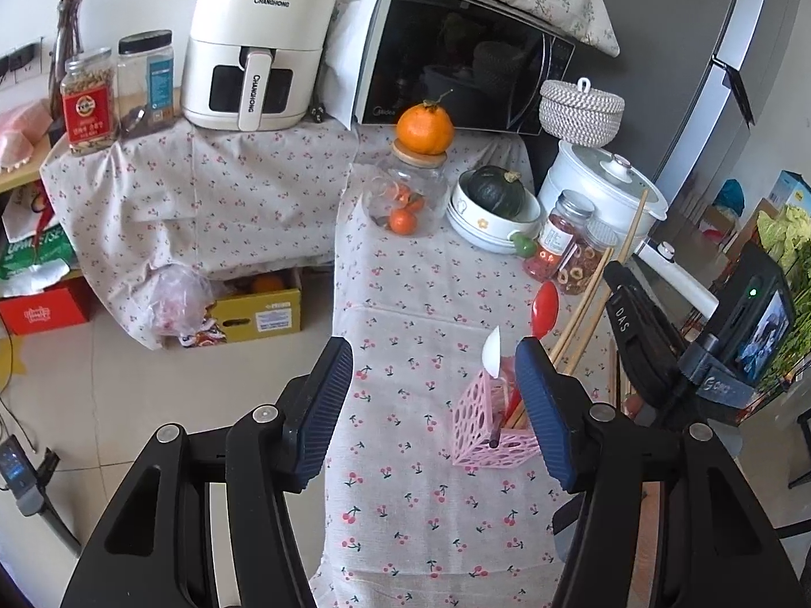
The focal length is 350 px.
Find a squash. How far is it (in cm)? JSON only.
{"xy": [492, 186], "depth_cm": 55.4}
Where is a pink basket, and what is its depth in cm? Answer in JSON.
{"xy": [473, 422], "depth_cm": 27.9}
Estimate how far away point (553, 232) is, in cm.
51.6
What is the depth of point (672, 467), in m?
0.058
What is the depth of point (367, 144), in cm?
61.2
